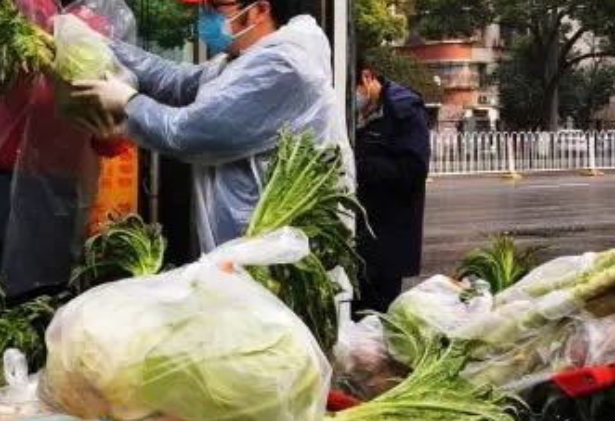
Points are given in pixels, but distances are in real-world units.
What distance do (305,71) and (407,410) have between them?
1298 mm

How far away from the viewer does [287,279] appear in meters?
2.36

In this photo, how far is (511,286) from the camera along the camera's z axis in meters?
2.87

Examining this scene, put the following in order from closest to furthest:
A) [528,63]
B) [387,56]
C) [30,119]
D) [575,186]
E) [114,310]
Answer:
1. [114,310]
2. [30,119]
3. [575,186]
4. [387,56]
5. [528,63]

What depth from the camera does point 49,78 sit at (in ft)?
10.9

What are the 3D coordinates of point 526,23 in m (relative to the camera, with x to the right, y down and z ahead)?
(7.60, -6.60, 36.71)

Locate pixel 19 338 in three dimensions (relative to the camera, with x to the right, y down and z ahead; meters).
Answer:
(-0.75, 0.34, 2.63)

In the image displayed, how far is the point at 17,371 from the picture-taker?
236 cm

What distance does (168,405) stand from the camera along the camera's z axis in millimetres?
1874

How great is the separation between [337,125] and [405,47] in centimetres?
4896

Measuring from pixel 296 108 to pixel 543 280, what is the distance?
3.01 ft

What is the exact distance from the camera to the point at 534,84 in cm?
4192

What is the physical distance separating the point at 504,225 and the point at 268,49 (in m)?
13.2

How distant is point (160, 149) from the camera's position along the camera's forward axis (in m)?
3.08

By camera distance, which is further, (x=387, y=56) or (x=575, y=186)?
(x=387, y=56)

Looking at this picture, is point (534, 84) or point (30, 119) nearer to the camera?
point (30, 119)

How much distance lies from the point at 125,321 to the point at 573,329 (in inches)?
43.8

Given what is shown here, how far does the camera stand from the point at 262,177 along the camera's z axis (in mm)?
3213

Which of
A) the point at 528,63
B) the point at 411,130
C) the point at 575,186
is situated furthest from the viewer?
the point at 528,63

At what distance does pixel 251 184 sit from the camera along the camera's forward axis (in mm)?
3223

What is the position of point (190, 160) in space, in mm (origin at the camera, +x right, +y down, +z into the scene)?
(-364, -156, 3162)

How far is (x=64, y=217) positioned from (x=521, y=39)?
38651 mm
